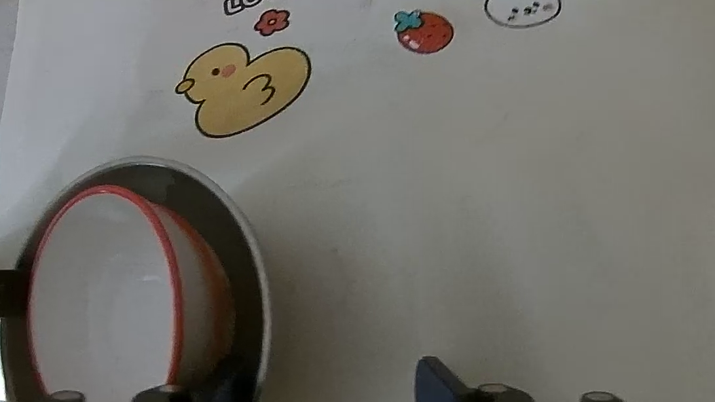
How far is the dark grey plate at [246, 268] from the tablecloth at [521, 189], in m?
roughly 0.113 metres
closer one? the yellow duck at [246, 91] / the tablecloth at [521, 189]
The tablecloth is the nearer one.
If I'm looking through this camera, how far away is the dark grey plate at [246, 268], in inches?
Close to 5.9 inches.
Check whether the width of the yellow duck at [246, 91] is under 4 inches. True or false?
true
